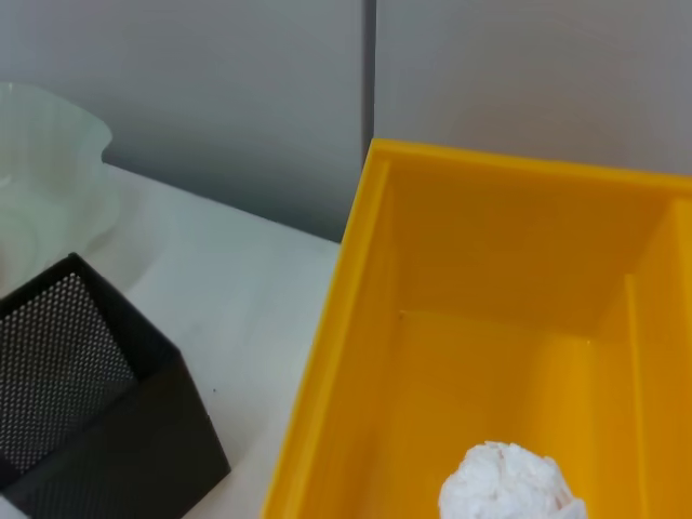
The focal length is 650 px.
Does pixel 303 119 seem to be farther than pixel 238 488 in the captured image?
Yes

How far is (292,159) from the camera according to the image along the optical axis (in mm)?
422

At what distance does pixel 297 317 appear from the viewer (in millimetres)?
379

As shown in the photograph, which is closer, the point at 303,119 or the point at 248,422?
the point at 248,422

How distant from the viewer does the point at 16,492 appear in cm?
21.1

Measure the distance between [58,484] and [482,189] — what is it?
0.675 feet

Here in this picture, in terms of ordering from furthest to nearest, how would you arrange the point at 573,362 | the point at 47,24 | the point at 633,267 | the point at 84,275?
the point at 47,24 → the point at 573,362 → the point at 633,267 → the point at 84,275

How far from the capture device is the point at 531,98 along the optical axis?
1.082 ft

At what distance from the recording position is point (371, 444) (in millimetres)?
318

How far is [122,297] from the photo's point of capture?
248 mm

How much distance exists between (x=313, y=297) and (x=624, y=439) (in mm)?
182

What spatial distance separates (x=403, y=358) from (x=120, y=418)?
165 mm

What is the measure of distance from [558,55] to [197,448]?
240 mm

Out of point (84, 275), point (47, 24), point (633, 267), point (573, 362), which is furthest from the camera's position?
point (47, 24)

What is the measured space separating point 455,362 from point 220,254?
161mm

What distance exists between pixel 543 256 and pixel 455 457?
107 millimetres

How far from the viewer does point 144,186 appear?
44.9 centimetres

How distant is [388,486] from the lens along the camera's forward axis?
12.25 inches

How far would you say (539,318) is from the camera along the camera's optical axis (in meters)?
0.357

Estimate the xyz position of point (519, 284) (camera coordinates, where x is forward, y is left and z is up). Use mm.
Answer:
(341, -86, -13)

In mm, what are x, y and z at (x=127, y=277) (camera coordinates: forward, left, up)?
(398, 137, -10)

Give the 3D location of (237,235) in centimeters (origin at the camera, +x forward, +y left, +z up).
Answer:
(42.0, 7.4, 1.7)

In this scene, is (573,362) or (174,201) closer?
(573,362)
